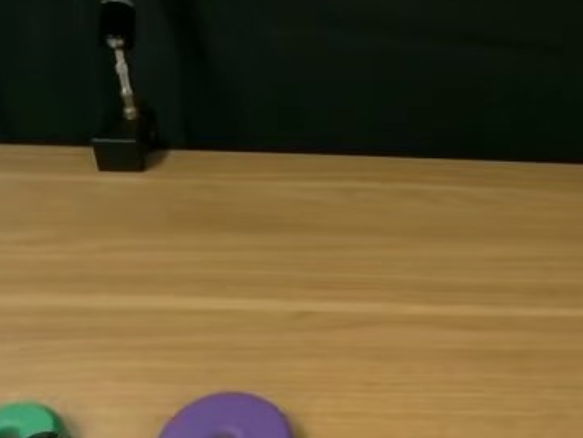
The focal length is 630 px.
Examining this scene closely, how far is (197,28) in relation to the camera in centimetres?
71.5

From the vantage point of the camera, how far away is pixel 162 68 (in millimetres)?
748

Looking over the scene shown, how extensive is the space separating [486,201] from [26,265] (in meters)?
0.40

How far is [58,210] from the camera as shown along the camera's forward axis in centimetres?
58.5

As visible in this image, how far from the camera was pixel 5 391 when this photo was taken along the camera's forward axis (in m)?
0.41

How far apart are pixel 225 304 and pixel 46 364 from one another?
12.4cm

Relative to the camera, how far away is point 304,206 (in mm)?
578

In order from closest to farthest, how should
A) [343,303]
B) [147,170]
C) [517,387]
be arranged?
1. [517,387]
2. [343,303]
3. [147,170]

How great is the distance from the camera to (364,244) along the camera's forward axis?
0.52 metres

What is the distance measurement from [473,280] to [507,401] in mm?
120

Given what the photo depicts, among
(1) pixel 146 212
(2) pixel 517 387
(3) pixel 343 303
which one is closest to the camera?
(2) pixel 517 387

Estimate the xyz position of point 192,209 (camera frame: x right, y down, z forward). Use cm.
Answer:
(-8.6, -0.8, 57.9)

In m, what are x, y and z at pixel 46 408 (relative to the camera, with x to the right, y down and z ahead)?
(-0.142, 0.111, 0.380)

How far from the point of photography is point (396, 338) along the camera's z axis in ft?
1.42

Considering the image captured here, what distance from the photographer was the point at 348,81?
0.71 m

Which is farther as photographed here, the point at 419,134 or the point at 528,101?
the point at 419,134

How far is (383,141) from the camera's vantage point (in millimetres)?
740

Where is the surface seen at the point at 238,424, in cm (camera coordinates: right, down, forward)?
(-2.9, 11.6, 35.7)

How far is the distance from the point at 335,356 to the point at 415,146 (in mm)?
378

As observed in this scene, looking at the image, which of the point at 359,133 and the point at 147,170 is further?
the point at 359,133

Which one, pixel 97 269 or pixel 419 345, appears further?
pixel 97 269

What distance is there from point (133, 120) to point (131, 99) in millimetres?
21
